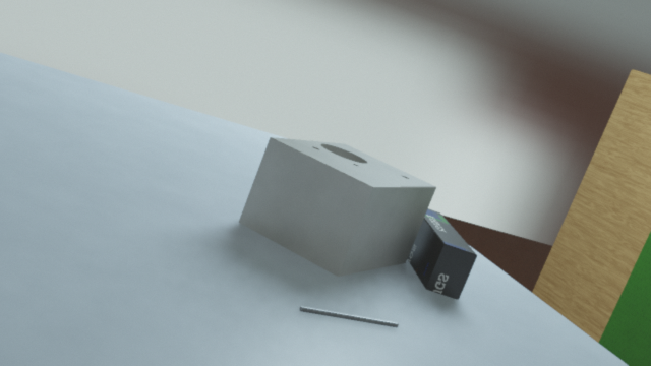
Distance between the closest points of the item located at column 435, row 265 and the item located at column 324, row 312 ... 12.3 cm
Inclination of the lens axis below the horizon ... 11°
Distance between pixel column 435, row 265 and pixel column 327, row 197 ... 11.5 cm
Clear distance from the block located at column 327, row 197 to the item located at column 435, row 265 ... 0.4 cm
